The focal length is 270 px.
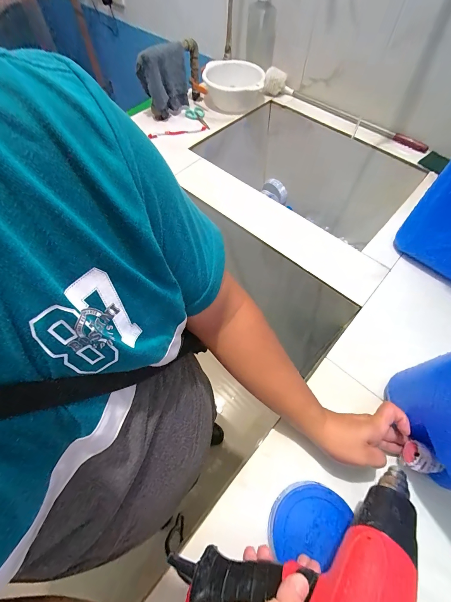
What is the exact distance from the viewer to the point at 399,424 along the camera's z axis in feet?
1.275

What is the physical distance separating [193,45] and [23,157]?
3.123ft

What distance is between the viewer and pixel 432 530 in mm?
388

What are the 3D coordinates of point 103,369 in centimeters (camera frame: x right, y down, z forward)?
(-9.6, 5.3, 20.9)

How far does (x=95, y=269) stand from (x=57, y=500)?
8.29 inches

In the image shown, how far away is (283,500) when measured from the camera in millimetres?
388

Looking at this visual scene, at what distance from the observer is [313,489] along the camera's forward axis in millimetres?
386

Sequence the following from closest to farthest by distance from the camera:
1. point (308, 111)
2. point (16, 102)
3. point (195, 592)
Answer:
point (16, 102) → point (195, 592) → point (308, 111)

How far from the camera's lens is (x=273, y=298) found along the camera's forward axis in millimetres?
780

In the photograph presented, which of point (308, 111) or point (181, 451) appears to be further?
point (308, 111)

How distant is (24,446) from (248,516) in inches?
13.30

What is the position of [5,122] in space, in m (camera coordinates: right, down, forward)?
(-0.116, -0.094, 0.141)

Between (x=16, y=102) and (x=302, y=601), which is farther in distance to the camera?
(x=302, y=601)

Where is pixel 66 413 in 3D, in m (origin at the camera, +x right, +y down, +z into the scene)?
(-0.123, 0.087, 0.206)

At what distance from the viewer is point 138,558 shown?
1.711ft

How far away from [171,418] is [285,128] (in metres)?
1.076

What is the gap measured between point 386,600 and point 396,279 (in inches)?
21.24

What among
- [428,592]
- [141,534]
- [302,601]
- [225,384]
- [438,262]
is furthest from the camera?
[225,384]

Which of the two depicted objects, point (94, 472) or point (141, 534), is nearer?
point (94, 472)

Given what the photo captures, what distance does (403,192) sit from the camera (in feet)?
2.893

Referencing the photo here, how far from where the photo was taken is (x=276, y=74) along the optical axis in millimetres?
968

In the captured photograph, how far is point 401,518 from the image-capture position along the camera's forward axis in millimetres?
304

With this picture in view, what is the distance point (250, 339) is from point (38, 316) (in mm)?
245
